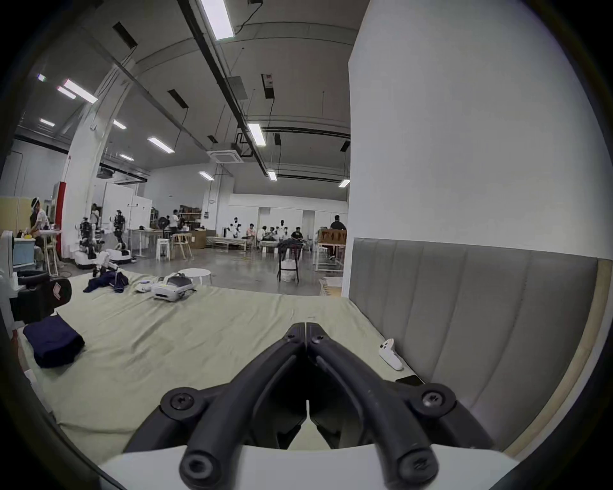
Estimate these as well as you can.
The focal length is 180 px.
<question>Given pixel (207, 187) and pixel (223, 313), return the one closer to the camera.
(A) pixel (223, 313)
(B) pixel (207, 187)</question>
<answer>A</answer>
<question>does pixel (256, 233) sit further than 20 meters away from the lens
(A) No
(B) Yes</question>
<answer>A</answer>
<question>is pixel (273, 192) closer than 6 meters to the camera
(A) Yes
(B) No</question>
<answer>B</answer>
<question>how far away is pixel (201, 261) from the camera in this shot
(A) 1.36 meters
(B) 1.97 meters
(C) 4.15 meters
(D) 2.86 meters</question>
<answer>C</answer>
<question>Work out how far pixel (218, 130) is from the camera's viewpoint.
(A) 5.91 meters
(B) 2.93 meters
(C) 4.17 meters
(D) 2.07 meters</question>
<answer>A</answer>
<question>Distance from pixel (273, 192) to pixel (256, 233)?
(A) 1.93 meters
(B) 3.67 meters</question>
<answer>A</answer>
